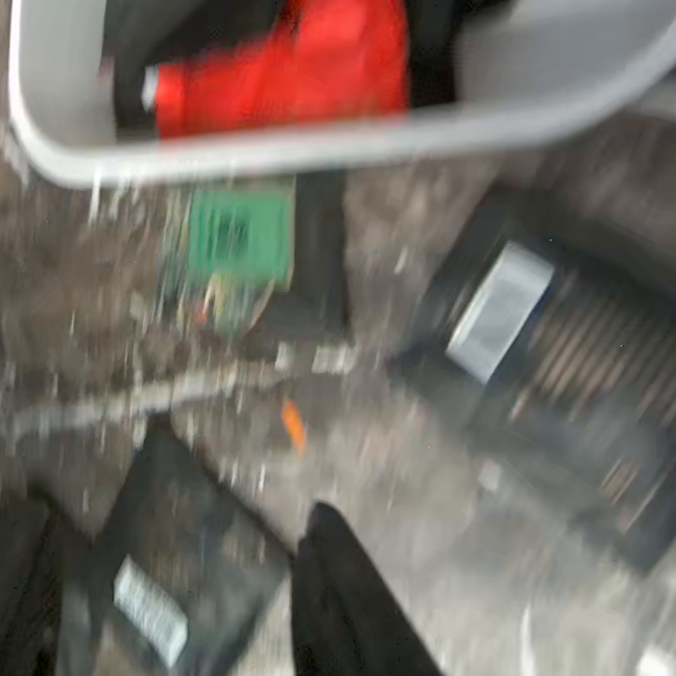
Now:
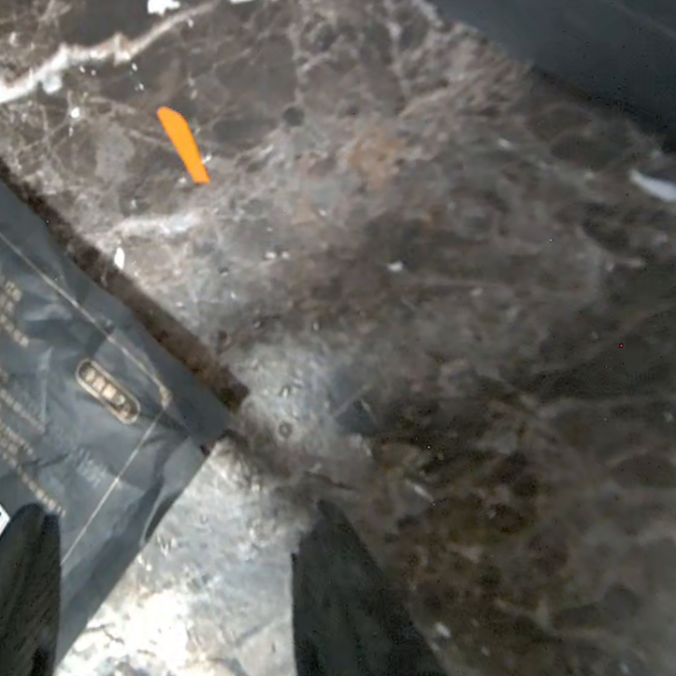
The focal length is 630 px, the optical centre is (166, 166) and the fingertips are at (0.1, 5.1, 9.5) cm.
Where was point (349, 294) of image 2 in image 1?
[371, 513]
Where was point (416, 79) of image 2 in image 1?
[395, 416]
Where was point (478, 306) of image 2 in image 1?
[425, 523]
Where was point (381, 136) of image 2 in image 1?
[381, 439]
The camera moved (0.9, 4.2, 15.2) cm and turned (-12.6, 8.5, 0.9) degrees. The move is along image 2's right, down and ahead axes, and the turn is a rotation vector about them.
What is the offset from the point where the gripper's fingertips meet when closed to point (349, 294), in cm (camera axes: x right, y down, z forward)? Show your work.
In image 1: (371, 513)
Lens distortion: small
Without the rotation = (371, 513) rotated by (12.6, -8.5, -0.9) degrees = (262, 339)
Shift in x = 262 - 349 = -87 px
Pixels from centre = 262 - 166 = 96 px
Depth = (focal length * move right - pixels from centre * move ahead) / shift = (630 * 0.9 - 96 * 15.2) / (-87) = (567 - 1459.2) / (-87) = -892.2 / (-87) = 10.3 cm
Right of the camera = (x - centre x) * depth / focal length = (349 - 166) * 10.3 / 630 = 3.0 cm
Down from the camera = (y - centre y) * depth / focal length = (294 - 166) * 10.3 / 630 = 2.1 cm
From the fingertips = (right, down, depth) - fingertips = (3.0, 2.1, 10.3) - (0.1, 5.1, 9.5) = (2.9, -3.0, 0.8) cm
Would the fingertips close on that exact spot? no
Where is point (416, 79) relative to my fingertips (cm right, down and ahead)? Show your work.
In image 1: (395, 416)
Lens distortion: small, but non-square pixels can throw off triangulation
Depth by eye ~ 9.5 cm
Right of the camera = (x - centre x) * depth / focal length = (416 - 166) * 9.5 / 630 = 3.8 cm
Down from the camera = (y - centre y) * depth / focal length = (79 - 166) * 9.5 / 630 = -1.3 cm
From the fingertips = (right, down, depth) - fingertips = (3.8, -1.3, 9.5) - (0.1, 5.1, 9.5) = (3.7, -6.4, 0.0) cm
Would the fingertips close on that exact spot? no
